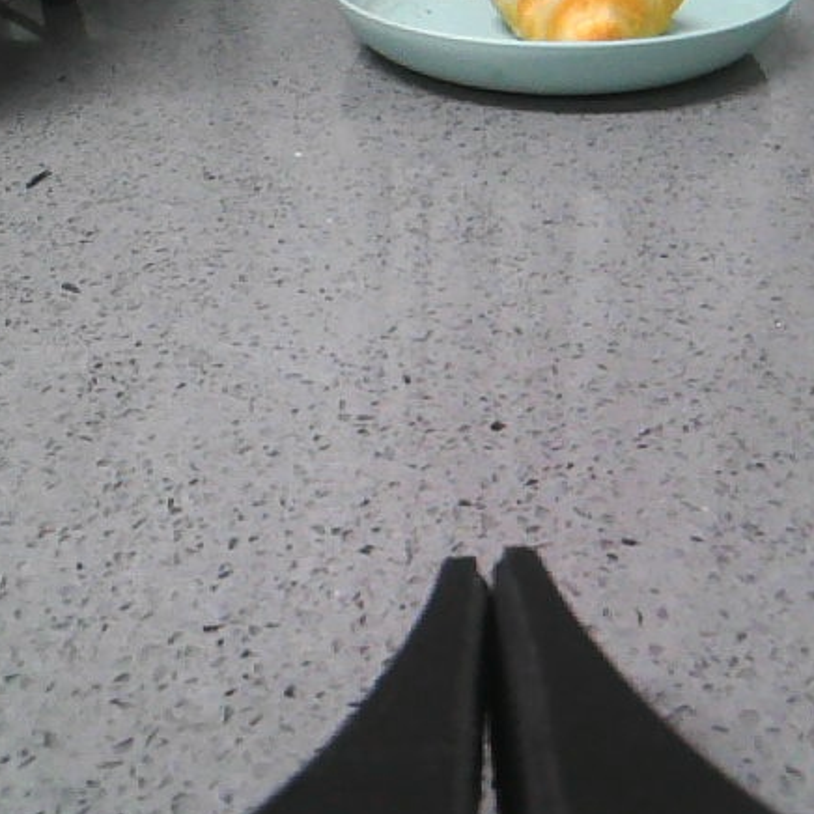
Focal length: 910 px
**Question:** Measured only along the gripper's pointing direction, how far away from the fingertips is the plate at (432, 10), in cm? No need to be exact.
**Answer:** The plate at (432, 10) is 37 cm ahead.

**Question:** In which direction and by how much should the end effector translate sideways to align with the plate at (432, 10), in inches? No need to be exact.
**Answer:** Best guess: 1 in left.

